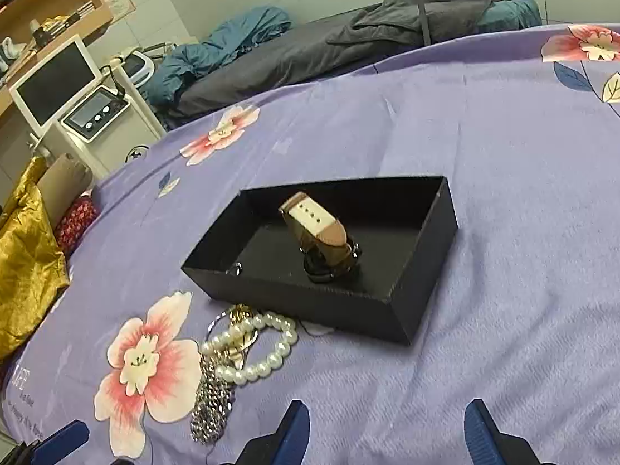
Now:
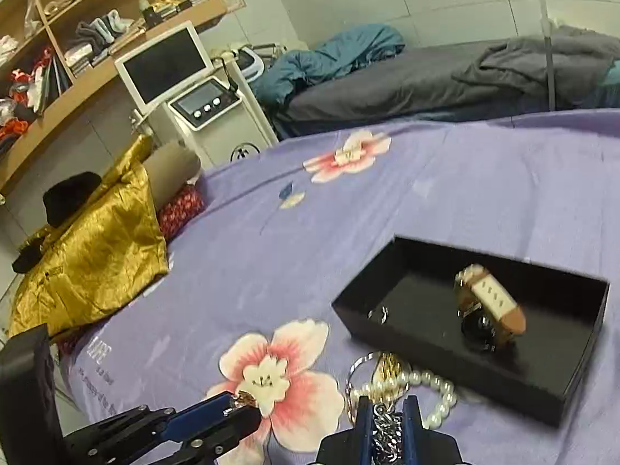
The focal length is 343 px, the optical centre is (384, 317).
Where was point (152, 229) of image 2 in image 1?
[50, 246]
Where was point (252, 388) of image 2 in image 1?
[131, 370]
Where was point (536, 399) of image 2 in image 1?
[365, 313]
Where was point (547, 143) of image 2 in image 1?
[408, 80]
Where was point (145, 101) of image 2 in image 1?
[40, 123]
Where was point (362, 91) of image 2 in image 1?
[245, 73]
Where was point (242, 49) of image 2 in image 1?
[132, 54]
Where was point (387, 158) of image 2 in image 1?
[254, 127]
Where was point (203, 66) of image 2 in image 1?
[92, 77]
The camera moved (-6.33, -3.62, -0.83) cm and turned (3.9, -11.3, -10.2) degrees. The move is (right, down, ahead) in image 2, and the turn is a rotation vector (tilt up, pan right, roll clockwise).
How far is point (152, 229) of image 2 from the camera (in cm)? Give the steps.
Same point in image 1: (50, 246)
Lens distortion: too large to triangulate
Estimated depth ~ 54.4 cm
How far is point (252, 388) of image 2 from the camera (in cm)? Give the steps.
Same point in image 1: (131, 370)
Lens distortion: too large to triangulate
Estimated depth ~ 29.8 cm
